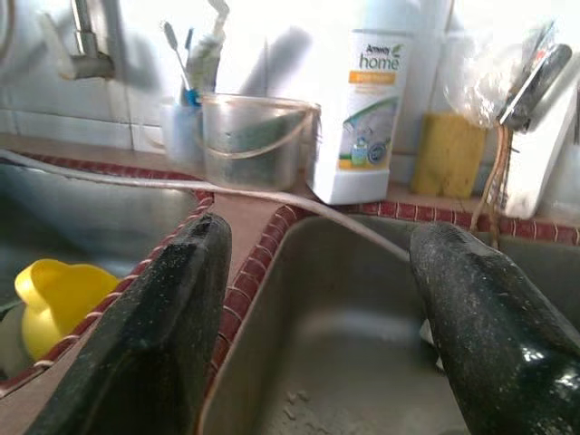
| the spot at 271,57 depth (from camera) (cm) | 42.8 |
| farther from lens, the spot at 86,203 or the spot at 446,124 | spot at 86,203 |
| the spot at 314,49 camera range (cm) | 41.4 |
| nearest to cam (the spot at 76,271|the spot at 105,14) | spot at 76,271 |
| the spot at 510,27 camera range (cm) | 27.5 |
